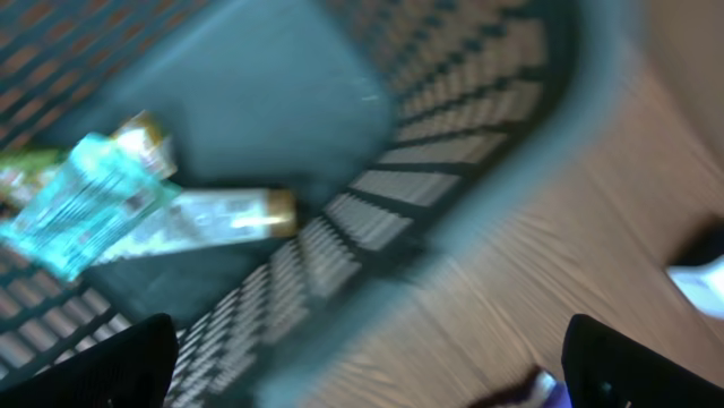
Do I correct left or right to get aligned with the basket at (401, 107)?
Looks like right.

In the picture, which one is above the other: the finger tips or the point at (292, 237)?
The point at (292, 237) appears above the finger tips in the picture.

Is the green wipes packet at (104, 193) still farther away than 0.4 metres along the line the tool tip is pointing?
nope

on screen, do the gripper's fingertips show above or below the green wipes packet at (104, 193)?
In the camera image, the gripper's fingertips are below the green wipes packet at (104, 193).

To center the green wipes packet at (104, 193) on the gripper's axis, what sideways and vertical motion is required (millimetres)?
Shift 222 millimetres to the left and 56 millimetres down.

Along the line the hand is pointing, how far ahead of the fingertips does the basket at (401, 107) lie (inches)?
Approx. 13.0 inches.

